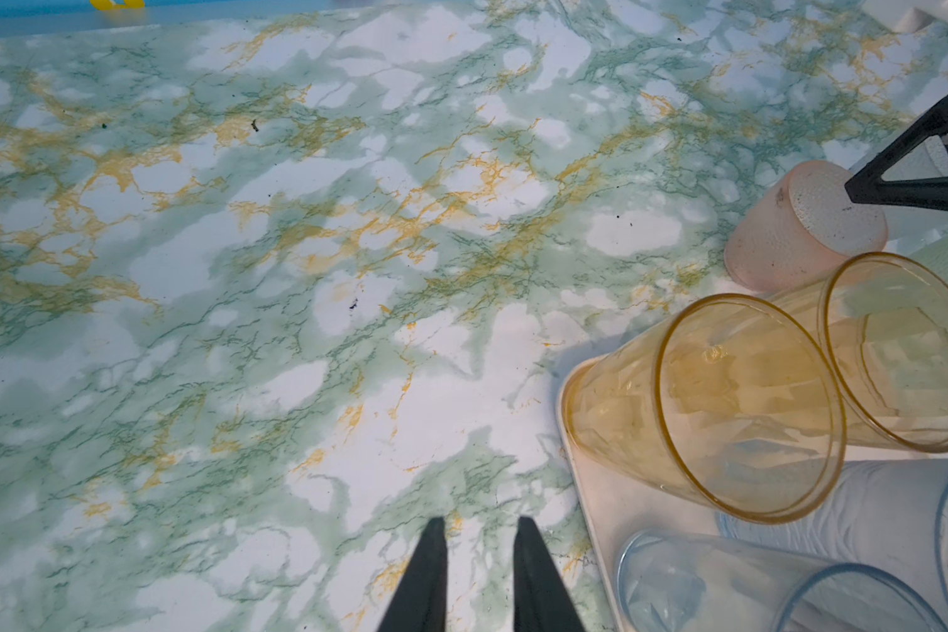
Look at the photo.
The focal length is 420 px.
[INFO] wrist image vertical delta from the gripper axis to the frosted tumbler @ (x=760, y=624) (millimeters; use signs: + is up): -80
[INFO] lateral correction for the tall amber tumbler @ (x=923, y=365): right
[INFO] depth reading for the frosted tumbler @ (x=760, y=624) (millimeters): 152
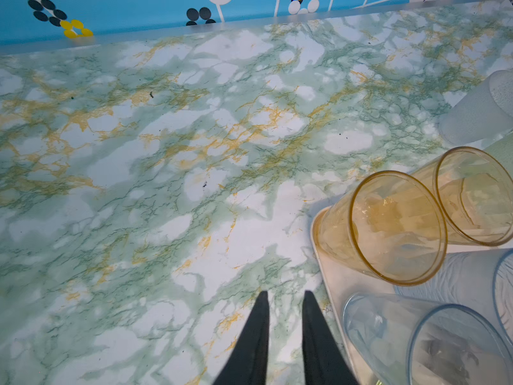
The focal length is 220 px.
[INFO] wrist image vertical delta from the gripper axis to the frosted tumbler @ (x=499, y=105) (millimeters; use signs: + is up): +40
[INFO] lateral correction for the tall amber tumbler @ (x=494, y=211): right
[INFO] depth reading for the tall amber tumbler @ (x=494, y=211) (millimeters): 205
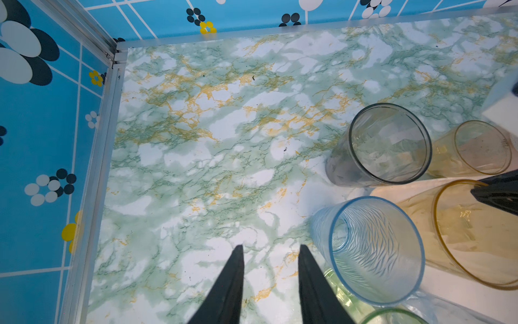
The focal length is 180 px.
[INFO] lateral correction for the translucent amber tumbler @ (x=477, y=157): right
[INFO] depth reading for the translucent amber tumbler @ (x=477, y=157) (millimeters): 291
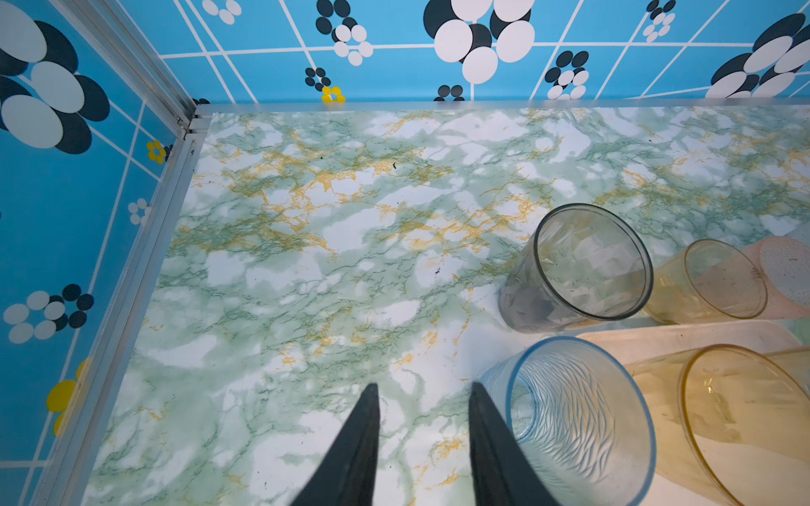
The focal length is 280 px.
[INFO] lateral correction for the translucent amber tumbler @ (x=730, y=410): right
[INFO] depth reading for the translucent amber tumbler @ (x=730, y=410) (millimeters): 197
